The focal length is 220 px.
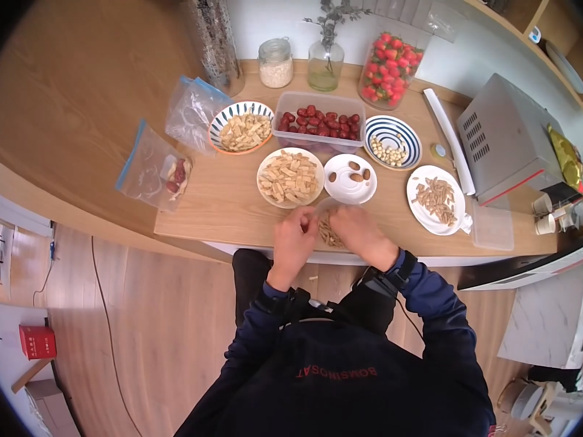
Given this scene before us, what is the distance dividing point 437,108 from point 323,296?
3.544 ft

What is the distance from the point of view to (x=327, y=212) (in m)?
0.49

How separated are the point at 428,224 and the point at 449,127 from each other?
334mm

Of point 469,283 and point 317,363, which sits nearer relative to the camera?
point 317,363

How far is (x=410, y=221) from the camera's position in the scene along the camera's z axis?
475 mm

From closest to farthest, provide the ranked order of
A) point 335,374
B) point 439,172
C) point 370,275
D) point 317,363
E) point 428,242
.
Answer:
1. point 335,374
2. point 317,363
3. point 370,275
4. point 428,242
5. point 439,172

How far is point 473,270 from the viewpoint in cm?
108.9

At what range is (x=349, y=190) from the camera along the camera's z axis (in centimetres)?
50.2

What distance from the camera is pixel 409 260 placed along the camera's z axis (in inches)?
13.25

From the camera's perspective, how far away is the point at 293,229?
384mm

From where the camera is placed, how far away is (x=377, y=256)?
1.150ft

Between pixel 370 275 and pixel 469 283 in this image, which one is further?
pixel 469 283

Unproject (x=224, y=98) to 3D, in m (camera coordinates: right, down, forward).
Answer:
(-0.191, -0.333, 0.539)

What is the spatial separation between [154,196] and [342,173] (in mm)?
465

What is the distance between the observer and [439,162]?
531 millimetres

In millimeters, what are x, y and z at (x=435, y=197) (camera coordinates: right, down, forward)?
(363, -53, 482)

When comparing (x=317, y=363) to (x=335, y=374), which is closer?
(x=335, y=374)

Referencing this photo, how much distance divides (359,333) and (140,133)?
26.01 inches

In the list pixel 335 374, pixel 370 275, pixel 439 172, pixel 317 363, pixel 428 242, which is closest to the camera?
pixel 335 374

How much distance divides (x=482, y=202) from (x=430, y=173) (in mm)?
185

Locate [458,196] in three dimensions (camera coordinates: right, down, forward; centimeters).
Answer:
(45.1, -6.0, 47.9)

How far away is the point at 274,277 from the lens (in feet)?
1.26

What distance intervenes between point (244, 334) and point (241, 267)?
422 millimetres
